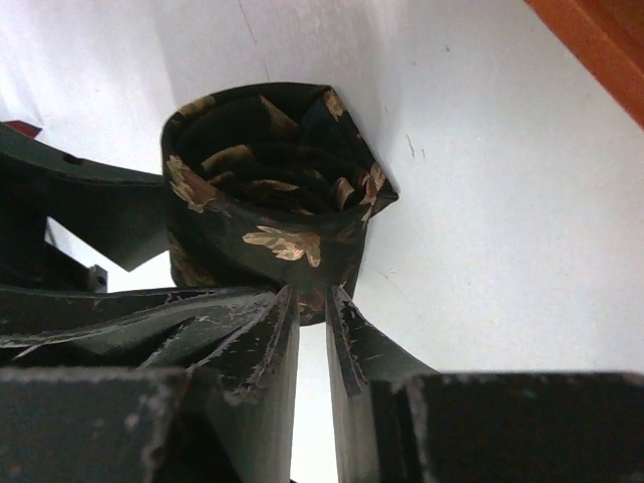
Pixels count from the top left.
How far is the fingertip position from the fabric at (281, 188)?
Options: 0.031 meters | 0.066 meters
0.066 meters
